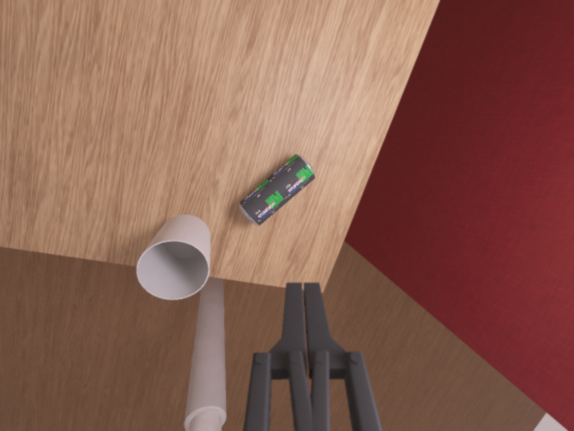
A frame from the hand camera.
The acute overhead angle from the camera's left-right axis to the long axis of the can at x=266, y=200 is 38°.
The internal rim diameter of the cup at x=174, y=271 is 8.5 centimetres.
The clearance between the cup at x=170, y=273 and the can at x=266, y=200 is 6.7 centimetres.
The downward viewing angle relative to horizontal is 67°.
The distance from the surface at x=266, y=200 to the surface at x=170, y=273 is 18.9 centimetres.
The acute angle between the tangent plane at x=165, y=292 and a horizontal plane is 89°.
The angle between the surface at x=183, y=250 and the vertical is 90°.
